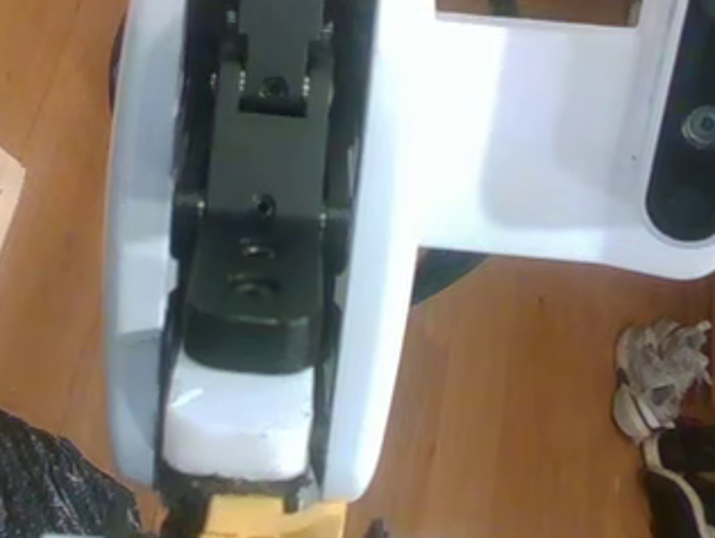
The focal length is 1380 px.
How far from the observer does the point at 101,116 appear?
228.2 centimetres

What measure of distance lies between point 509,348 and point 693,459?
3.764ft

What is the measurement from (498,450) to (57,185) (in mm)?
1532

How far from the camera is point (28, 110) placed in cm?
214.5

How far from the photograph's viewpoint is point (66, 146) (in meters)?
2.20

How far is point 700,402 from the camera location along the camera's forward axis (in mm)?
4453

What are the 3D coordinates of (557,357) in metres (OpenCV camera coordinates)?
(0.524, 0.233, 3.693)

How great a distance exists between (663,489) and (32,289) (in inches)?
101.46

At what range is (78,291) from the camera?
2.16 metres

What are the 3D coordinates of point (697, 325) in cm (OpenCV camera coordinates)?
(106.5, 17.9, 445.4)

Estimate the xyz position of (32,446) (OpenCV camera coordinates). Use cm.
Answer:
(-14.7, 8.1, 62.1)

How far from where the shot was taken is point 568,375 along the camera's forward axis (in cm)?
373.7

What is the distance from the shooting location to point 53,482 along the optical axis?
626mm

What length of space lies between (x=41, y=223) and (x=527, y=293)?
1769 millimetres

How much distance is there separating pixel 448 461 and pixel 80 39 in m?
1.36

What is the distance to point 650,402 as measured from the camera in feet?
13.70

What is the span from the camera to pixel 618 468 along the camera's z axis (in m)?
3.88
